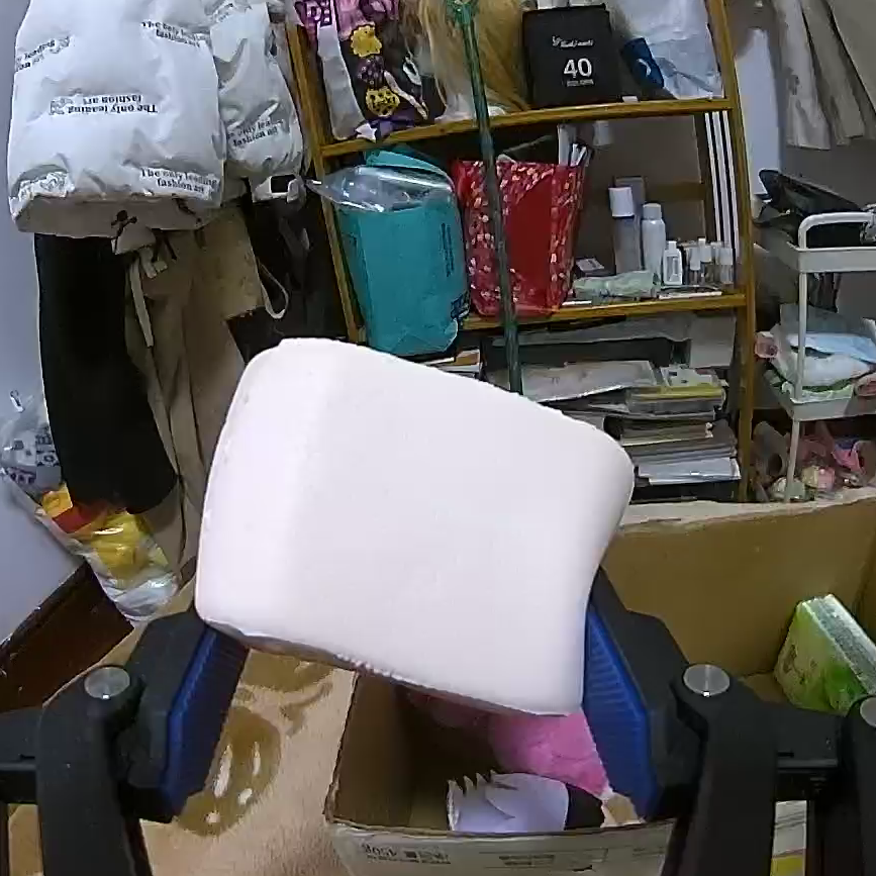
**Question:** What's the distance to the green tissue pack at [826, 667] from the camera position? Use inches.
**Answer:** 9

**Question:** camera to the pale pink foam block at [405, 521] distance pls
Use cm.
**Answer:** 9

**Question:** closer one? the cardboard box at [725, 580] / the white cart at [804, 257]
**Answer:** cardboard box

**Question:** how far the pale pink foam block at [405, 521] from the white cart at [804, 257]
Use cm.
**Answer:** 86

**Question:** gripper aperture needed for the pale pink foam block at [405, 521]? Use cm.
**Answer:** 6

